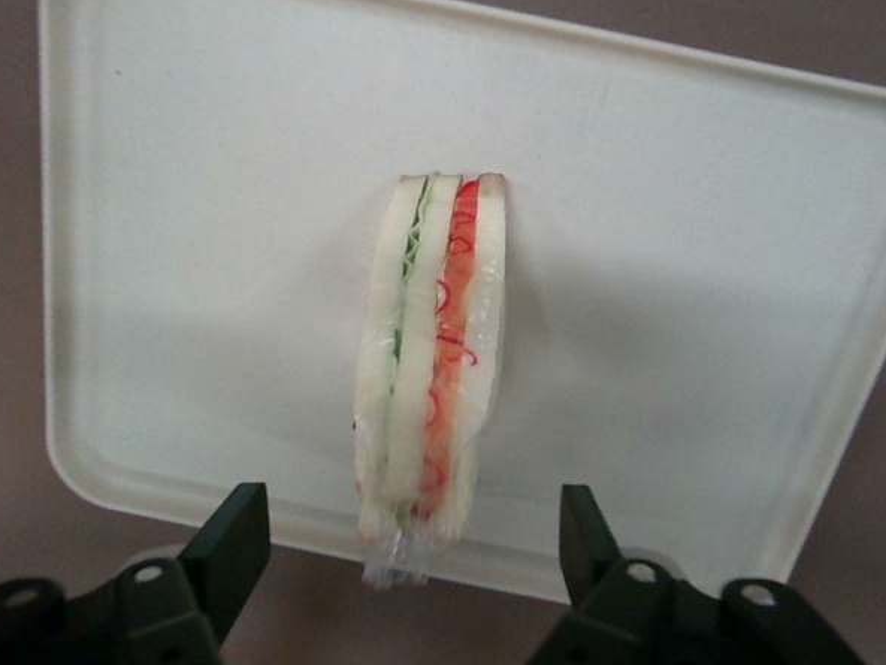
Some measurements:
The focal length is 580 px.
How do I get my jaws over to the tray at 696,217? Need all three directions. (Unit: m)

0.115 metres to the right, then 0.079 metres up, then 0.101 metres forward

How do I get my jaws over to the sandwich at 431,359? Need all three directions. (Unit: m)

0.002 metres to the right, then 0.028 metres up, then 0.051 metres forward

